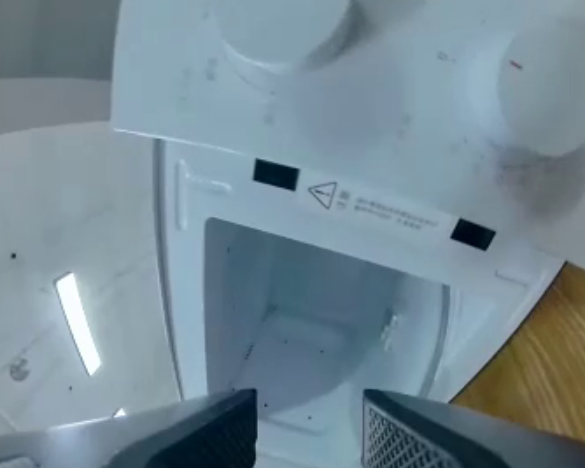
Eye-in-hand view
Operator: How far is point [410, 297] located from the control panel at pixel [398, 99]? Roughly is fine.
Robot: about 251 mm
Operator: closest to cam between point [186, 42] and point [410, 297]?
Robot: point [186, 42]
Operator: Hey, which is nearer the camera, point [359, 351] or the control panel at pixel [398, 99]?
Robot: the control panel at pixel [398, 99]
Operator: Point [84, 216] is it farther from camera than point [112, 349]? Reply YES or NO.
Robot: NO
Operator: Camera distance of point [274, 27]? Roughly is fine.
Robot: about 63 mm
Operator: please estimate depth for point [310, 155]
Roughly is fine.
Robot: about 95 mm
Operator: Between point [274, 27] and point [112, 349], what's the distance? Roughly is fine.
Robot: about 4356 mm
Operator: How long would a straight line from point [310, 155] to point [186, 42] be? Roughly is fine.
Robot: about 59 mm
